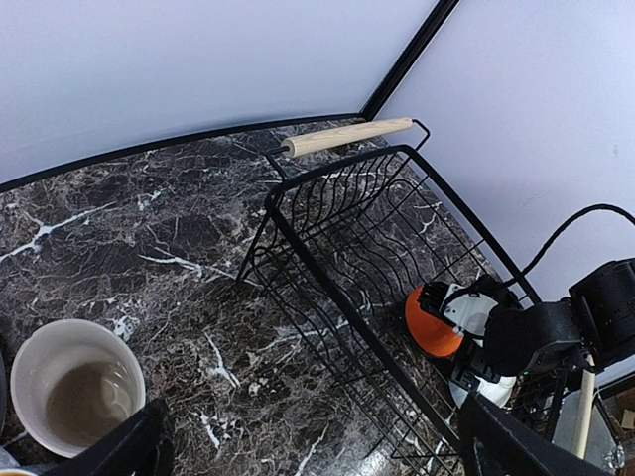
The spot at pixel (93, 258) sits 13.6 inches from the camera.
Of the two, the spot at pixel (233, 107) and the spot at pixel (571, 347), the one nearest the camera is the spot at pixel (571, 347).
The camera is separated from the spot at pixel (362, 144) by 29.6 inches.
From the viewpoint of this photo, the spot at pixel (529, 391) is 20.6 inches away.
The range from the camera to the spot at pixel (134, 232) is 15.3 inches.
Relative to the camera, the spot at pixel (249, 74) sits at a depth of 20.6 inches.
